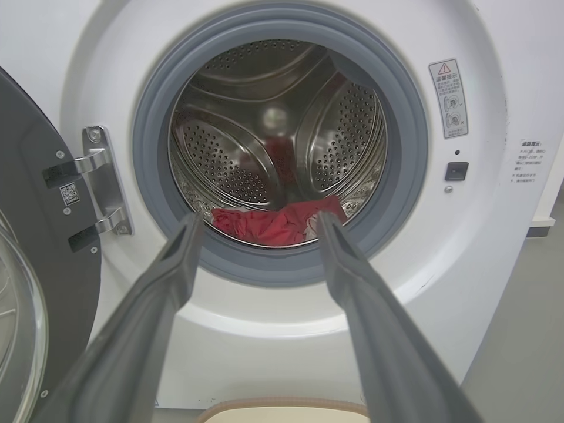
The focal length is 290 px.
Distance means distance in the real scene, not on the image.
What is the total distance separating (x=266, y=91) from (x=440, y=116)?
0.432 metres

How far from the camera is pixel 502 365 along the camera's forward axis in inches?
25.23

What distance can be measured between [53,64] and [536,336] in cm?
104.4

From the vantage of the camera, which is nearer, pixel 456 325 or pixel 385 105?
pixel 385 105

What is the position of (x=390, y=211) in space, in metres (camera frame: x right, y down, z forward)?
(0.133, 0.000, 0.362)

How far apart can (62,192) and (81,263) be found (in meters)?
0.082

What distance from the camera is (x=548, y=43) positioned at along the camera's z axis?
0.859 ft

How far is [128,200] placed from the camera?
1.154ft

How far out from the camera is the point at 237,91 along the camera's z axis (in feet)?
2.115

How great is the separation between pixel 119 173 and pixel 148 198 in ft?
0.148

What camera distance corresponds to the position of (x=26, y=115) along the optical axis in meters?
0.230

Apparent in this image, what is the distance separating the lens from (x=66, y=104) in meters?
0.283

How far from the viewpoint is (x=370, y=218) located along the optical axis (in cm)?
39.4

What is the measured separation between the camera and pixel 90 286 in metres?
0.314

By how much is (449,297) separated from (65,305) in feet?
1.534

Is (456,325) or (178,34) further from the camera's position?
(456,325)

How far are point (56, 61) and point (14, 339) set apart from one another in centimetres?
26.1

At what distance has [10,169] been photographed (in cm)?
22.4

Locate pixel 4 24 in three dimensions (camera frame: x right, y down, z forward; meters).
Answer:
(-0.266, -0.180, 0.241)

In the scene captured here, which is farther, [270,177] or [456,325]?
[270,177]

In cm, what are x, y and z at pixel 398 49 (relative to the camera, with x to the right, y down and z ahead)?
(11.3, -15.9, 28.0)

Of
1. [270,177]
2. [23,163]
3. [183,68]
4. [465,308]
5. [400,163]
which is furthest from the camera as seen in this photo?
[270,177]

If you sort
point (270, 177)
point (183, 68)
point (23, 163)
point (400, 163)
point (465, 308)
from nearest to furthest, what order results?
1. point (23, 163)
2. point (183, 68)
3. point (400, 163)
4. point (465, 308)
5. point (270, 177)
